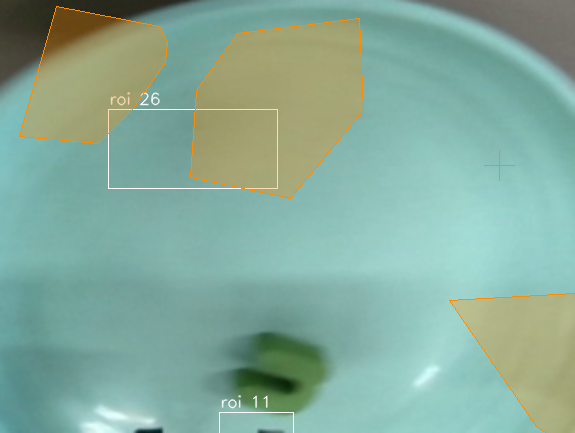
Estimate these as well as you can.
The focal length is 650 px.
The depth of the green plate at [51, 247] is 15.9 centimeters.
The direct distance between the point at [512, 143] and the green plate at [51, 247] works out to 11.8 centimeters.
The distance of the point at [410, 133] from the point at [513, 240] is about 4.7 centimeters.
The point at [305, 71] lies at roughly 14.9 centimeters from the camera.
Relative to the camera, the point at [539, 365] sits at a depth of 20.0 centimeters.
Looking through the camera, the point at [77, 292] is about 16.8 centimeters away.
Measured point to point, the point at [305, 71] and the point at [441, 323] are 9.0 centimeters apart.
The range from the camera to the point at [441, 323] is 19.6 centimeters.
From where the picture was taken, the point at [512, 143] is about 16.5 centimeters away.
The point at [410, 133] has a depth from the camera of 16.4 centimeters.
